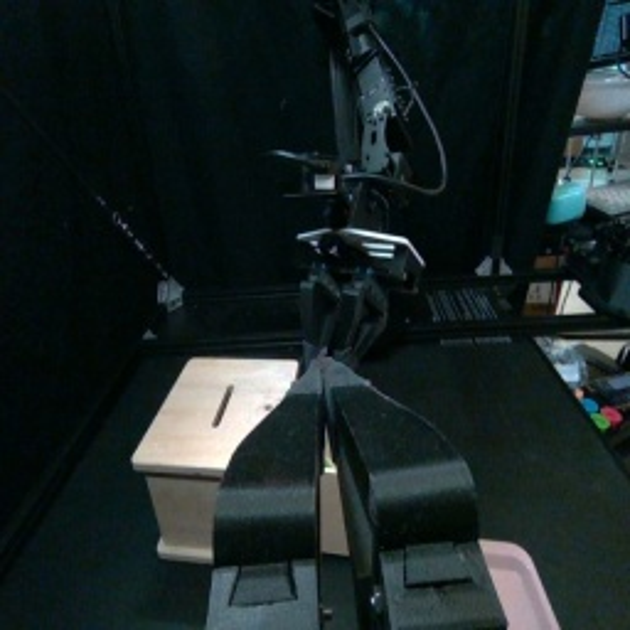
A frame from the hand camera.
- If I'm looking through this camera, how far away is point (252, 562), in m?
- 0.069 m
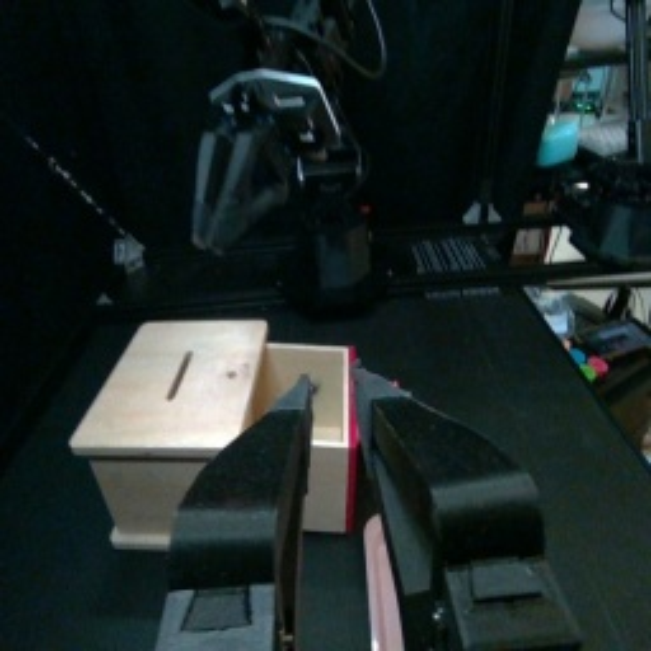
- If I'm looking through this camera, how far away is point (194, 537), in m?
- 0.070 m
